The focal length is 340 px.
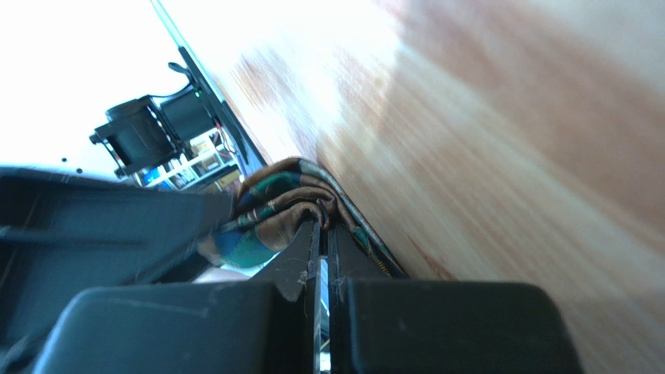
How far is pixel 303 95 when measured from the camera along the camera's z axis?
117mm

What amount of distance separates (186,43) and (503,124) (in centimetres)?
47.3

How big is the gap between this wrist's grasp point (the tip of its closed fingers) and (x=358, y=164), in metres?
0.051

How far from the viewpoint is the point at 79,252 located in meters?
0.120

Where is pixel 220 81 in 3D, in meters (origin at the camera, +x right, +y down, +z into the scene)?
(-0.106, -0.102, 0.327)

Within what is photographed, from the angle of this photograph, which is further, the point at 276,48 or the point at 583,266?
the point at 276,48

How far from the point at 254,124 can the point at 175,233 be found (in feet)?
0.519

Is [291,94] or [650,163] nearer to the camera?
[650,163]

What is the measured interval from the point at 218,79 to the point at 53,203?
23.2 cm

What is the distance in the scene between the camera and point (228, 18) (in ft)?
0.511

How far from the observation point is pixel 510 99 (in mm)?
42

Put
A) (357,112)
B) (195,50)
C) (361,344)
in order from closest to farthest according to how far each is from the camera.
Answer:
1. (361,344)
2. (357,112)
3. (195,50)

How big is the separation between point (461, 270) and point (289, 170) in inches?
3.54

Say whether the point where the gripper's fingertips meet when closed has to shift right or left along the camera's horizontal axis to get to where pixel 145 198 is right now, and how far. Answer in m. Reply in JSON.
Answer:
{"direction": "left", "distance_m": 0.072}

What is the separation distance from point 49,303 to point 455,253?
0.130m

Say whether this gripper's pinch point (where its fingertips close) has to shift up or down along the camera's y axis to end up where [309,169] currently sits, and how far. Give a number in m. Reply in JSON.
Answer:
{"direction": "up", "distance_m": 0.025}

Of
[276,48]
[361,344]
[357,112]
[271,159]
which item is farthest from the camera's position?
[271,159]

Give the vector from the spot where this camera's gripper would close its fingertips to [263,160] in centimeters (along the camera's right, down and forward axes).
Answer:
(-6.9, -4.4, 20.8)

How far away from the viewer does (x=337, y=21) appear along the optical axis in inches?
2.75

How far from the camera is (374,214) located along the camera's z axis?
118 mm

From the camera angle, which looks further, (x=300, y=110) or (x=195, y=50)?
(x=195, y=50)

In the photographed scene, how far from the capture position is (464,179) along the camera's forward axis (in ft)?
0.197

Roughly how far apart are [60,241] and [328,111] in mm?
107

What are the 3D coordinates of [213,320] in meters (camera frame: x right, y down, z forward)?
(-0.011, 0.013, 0.032)

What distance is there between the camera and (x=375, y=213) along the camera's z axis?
0.115m

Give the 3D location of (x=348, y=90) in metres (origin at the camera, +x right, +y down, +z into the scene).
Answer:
(0.005, -0.024, 0.083)

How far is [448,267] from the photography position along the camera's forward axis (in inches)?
3.37
